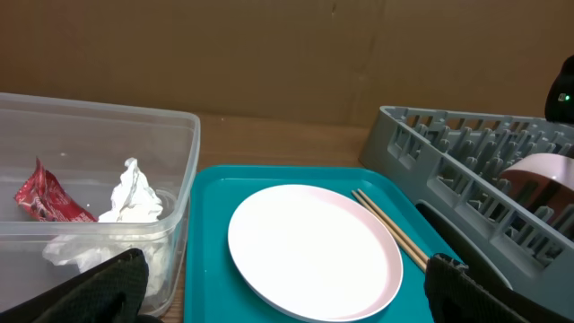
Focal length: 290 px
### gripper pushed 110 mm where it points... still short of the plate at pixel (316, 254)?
yes

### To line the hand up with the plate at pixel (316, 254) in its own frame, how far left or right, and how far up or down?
31 mm to the right, then 156 mm down

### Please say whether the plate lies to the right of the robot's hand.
yes

